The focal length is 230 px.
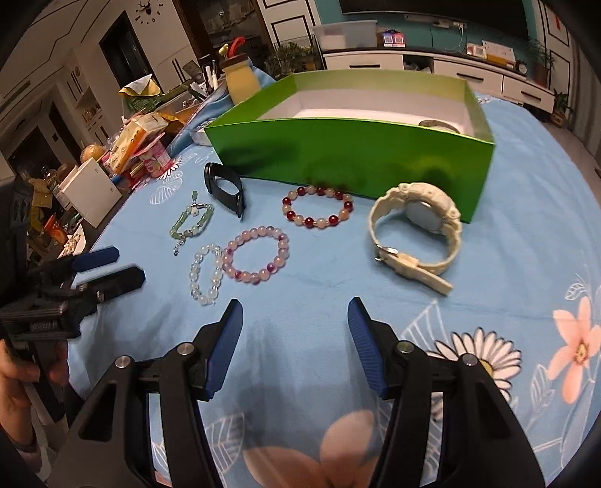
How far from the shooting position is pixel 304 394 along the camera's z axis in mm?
114

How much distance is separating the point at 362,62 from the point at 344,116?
5.147 feet

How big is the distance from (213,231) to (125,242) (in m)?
0.169

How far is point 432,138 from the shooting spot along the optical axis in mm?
118

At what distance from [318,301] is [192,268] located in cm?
12.2

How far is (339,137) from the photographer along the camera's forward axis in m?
0.158

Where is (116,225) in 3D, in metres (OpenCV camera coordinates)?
(-0.316, -0.034, 0.312)

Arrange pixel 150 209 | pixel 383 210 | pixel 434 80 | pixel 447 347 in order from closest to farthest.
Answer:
pixel 447 347
pixel 383 210
pixel 434 80
pixel 150 209

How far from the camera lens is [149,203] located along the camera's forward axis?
1.024 feet

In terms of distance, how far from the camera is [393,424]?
0.044 metres

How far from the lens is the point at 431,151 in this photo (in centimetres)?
12.6

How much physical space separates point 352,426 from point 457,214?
0.468 feet

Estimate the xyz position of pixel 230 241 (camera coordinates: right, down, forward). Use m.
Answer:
(-0.061, -0.003, 0.205)

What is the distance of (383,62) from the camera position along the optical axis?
1.220 metres

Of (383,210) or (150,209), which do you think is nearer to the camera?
(383,210)

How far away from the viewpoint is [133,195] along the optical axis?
36.2cm

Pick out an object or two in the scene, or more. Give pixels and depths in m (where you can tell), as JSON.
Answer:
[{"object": "blue floral cloth", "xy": [526, 233]}, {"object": "pink bead bracelet", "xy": [257, 255]}, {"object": "clear bead bracelet", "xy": [205, 272]}, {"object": "green box", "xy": [361, 154], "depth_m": 0.160}, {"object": "green bracelet", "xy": [192, 223]}]

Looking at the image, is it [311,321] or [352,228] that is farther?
[352,228]
